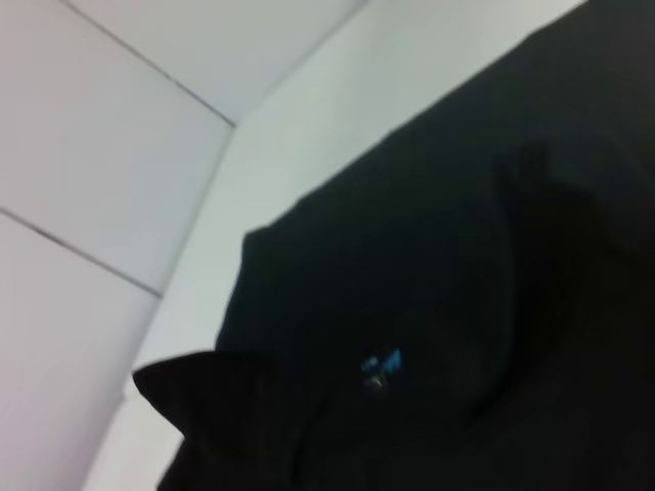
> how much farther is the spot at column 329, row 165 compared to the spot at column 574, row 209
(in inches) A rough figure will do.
It's 16 inches deeper.
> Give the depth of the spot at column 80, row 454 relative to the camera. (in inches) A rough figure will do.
Roughly 33 inches.
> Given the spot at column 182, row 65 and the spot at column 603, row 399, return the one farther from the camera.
The more distant is the spot at column 182, row 65.
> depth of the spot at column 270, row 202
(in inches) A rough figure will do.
Maybe 33 inches.
